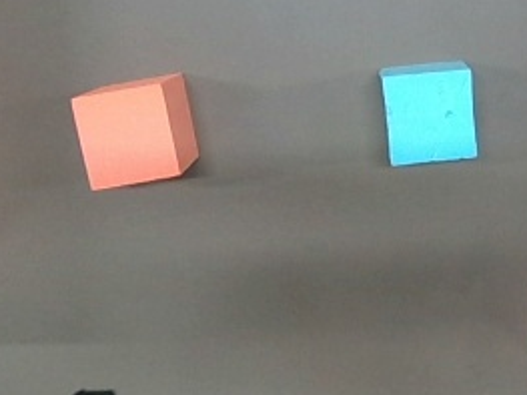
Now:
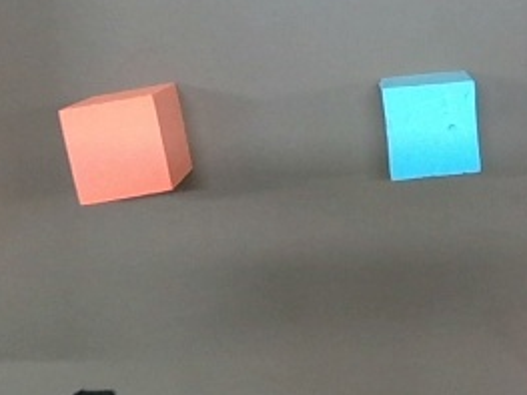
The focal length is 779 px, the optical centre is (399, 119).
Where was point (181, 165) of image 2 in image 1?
[188, 152]
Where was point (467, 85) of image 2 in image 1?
[464, 73]
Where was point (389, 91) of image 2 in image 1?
[389, 80]
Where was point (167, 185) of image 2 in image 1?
[175, 171]
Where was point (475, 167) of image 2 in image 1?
[472, 153]
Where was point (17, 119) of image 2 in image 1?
[29, 108]
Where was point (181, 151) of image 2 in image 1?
[188, 139]
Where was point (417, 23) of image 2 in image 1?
[416, 14]
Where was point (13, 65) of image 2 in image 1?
[25, 56]
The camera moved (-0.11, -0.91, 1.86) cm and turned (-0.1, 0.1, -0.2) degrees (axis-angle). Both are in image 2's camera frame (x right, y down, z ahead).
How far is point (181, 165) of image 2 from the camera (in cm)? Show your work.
Same point in image 1: (188, 152)
Lens distortion: small
With the camera's turn undone = (188, 152) rotated by (0.1, -0.1, 0.2) degrees = (186, 150)
Disparity in y = 150 - 165 = -15 px
Pixels from centre = 150 - 119 = 31 px
Depth = (focal length * move down - pixels from centre * move ahead) / disparity = (779 * (-0.91) - 31 * 1.86) / (-15) = (-708.89 - 57.66) / (-15) = -766.55 / (-15) = 51.1 cm
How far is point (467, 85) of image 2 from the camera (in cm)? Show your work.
Same point in image 1: (464, 73)
Lens distortion: small
With the camera's turn undone = (464, 73) rotated by (0.1, -0.1, 0.2) degrees = (463, 72)
Disparity in y = 72 - 85 = -13 px
Pixels from centre = 72 - 119 = -47 px
Depth = (focal length * move down - pixels from centre * move ahead) / disparity = (779 * (-0.91) - (-47) * 1.86) / (-13) = (-708.89 - (-87.42)) / (-13) = -621.47 / (-13) = 47.8 cm
